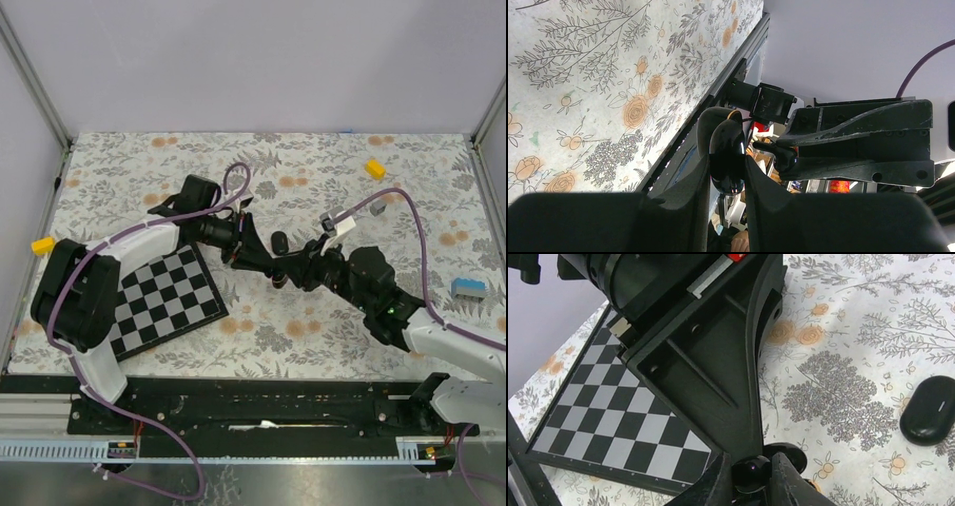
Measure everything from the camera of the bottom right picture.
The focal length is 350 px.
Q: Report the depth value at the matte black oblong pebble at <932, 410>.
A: 28.8 centimetres.
